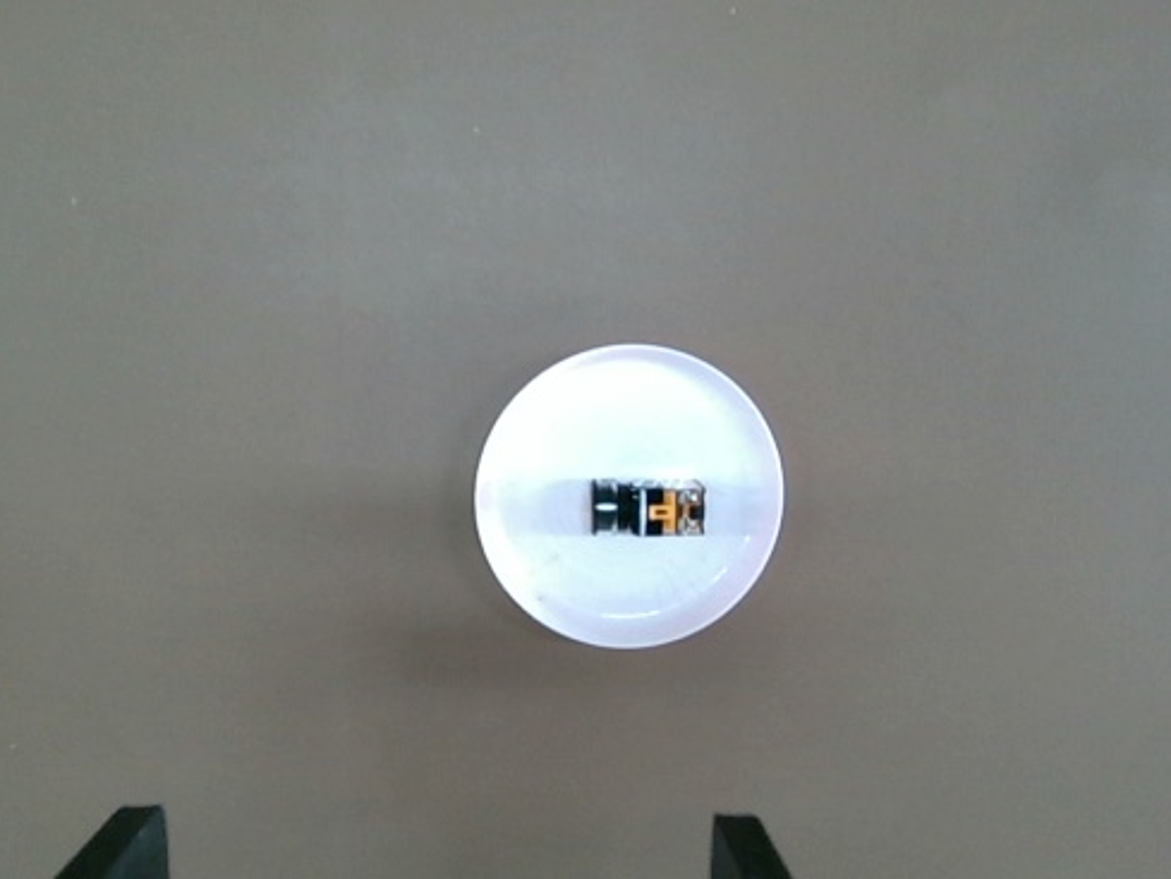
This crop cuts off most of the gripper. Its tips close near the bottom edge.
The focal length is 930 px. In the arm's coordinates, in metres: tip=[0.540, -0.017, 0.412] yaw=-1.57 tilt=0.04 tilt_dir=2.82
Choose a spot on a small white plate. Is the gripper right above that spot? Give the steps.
Small white plate: pixel (628, 413)
Going straight down, the gripper lands at: (492, 497)
Gap right in the image ≈ 0.083 m
Gap up in the image ≈ 0.051 m
Image right, in the arm's axes = (cos(yaw), sin(yaw)) = (cos(-1.57), sin(-1.57)) = (0.001, -1.000)
Image up, in the arm's axes = (-sin(yaw), cos(yaw)) = (1.000, 0.001)
Move = gap right × image right + gap up × image up = 0.083 × (0.001, -1.000) + 0.051 × (1.000, 0.001) = (0.051, -0.083) m
New position = tip + move = (0.540, -0.017) + (0.051, -0.083) = (0.591, -0.100) m
Distance to move = √(0.051² + (-0.083)²) = 0.097 m
Lined up (within 0.02 m)? 0.097 ≥ 0.02, so no
